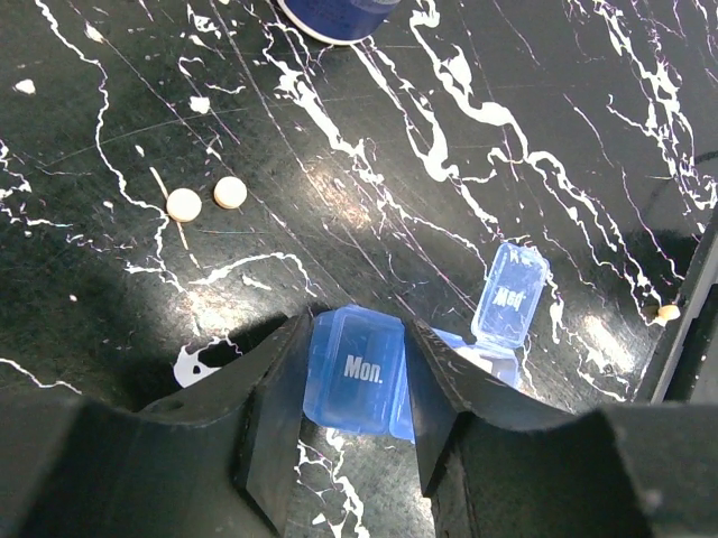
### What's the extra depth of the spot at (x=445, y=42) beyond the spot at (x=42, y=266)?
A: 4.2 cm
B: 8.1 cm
B: 8.1 cm

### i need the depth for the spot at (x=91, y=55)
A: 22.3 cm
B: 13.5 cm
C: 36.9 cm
B: 13.5 cm

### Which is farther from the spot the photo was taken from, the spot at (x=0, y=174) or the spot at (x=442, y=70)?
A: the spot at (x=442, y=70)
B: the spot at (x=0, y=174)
A: the spot at (x=442, y=70)

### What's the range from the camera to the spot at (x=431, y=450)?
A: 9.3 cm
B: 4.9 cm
A: 9.3 cm

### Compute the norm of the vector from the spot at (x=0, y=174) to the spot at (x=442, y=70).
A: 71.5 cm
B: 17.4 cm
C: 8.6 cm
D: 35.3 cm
B: 17.4 cm

